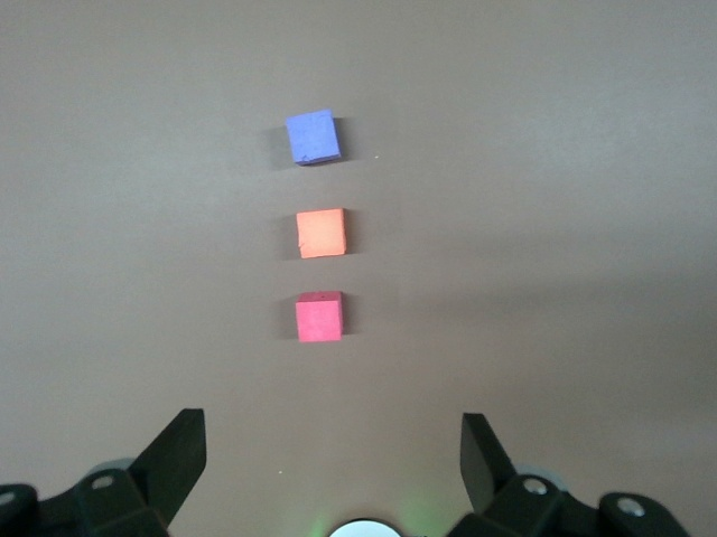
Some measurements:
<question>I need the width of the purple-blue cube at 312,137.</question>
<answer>0.064m</answer>
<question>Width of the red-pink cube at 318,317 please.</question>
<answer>0.066m</answer>
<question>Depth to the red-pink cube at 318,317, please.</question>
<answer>0.614m</answer>
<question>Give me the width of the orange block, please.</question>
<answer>0.064m</answer>
